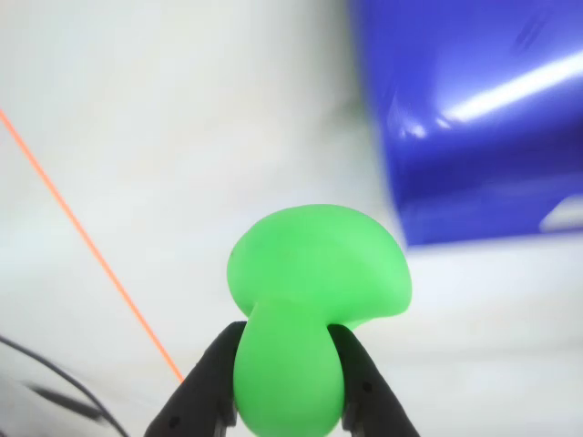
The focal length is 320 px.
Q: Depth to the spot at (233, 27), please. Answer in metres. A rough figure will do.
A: 0.19 m.
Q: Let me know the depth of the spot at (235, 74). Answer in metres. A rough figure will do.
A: 0.20 m.
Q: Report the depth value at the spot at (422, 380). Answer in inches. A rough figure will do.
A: 8 in.
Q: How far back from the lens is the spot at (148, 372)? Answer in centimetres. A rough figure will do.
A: 31 cm.
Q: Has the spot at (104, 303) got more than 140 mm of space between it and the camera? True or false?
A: True.
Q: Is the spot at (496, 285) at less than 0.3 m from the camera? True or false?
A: True.
